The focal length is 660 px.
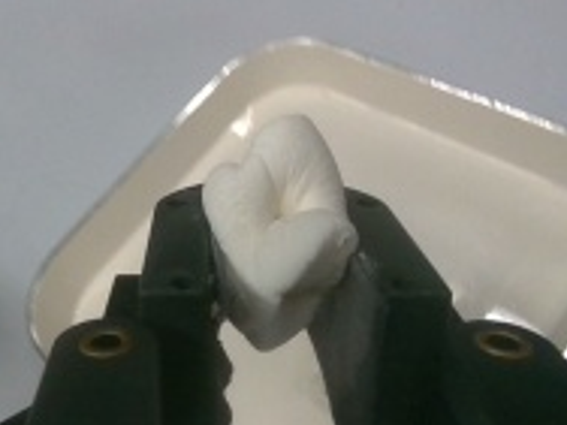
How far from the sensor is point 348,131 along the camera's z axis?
0.242 m

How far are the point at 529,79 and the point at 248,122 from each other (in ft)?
0.328

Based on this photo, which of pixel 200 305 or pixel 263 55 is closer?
pixel 200 305

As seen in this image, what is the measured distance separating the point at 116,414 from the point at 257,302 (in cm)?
3.3

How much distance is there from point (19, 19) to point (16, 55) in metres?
0.030

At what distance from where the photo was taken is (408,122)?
23.6 centimetres

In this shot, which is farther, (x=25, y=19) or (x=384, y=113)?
(x=25, y=19)

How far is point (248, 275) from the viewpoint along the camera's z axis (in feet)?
0.291

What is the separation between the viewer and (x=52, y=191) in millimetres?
266

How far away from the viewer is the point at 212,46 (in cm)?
28.8

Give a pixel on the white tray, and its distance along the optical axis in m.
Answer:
(532,149), 0.209 m

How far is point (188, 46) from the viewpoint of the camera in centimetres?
29.2

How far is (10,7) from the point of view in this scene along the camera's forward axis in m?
0.350

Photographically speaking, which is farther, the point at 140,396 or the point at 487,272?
the point at 487,272

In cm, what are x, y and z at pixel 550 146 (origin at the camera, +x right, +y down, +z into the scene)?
(7.8, -2.0, 20.5)

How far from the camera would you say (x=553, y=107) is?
9.02 inches

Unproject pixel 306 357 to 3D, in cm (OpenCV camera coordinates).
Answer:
(0.6, 4.4, 20.0)
